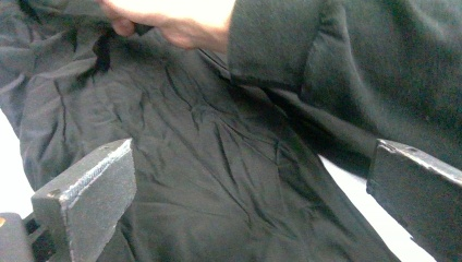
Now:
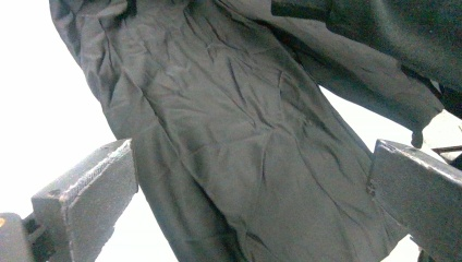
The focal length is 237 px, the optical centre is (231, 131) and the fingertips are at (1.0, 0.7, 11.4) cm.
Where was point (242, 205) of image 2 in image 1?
out of view
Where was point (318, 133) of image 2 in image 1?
[328, 229]
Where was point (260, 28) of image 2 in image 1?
[252, 88]
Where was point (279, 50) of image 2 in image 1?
[274, 115]
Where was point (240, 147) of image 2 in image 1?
out of view
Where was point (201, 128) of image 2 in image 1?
[179, 233]
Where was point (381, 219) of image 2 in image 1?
out of view
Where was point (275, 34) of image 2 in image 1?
[268, 95]
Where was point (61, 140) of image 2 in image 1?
out of view
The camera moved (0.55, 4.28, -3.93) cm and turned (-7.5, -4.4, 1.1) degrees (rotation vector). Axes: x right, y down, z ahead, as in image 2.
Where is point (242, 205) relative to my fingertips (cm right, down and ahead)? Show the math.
Same point in image 1: out of view, so can't triangulate
Depth by eye ≈ 15.2 cm
Right of the camera = (x - centre x) * depth / focal length = (242 - 231) * 15.2 / 237 = 0.7 cm
Down from the camera = (y - centre y) * depth / focal length = (205 - 131) * 15.2 / 237 = 4.7 cm
Offset = (right, down, depth) - fingertips = (0.7, 4.7, 15.2) - (1.0, 0.7, 11.4) = (-0.3, 4.0, 3.8) cm
Between the fingers? no
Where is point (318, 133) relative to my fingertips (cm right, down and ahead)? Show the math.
Same point in image 1: (328, 229)
Lens distortion: small
With the camera's turn undone = (328, 229) rotated by (7.5, 4.4, -1.1) degrees = (347, 195)
Parallax in y = 195 - 133 = 62 px
Pixels from centre = 195 - 131 = 64 px
Depth = (focal length * move down - pixels from centre * move ahead) / parallax = (237 * 4.28 - 64 * (-3.93)) / 62 = (1014.36 - (-251.52)) / 62 = 1265.88 / 62 = 20.4 cm
Right of the camera = (x - centre x) * depth / focal length = (318 - 231) * 20.4 / 237 = 7.5 cm
Down from the camera = (y - centre y) * depth / focal length = (133 - 131) * 20.4 / 237 = 0.2 cm
Offset = (right, down, depth) - fingertips = (7.5, 0.2, 20.4) - (1.0, 0.7, 11.4) = (6.5, -0.5, 9.0) cm
Between the fingers? no
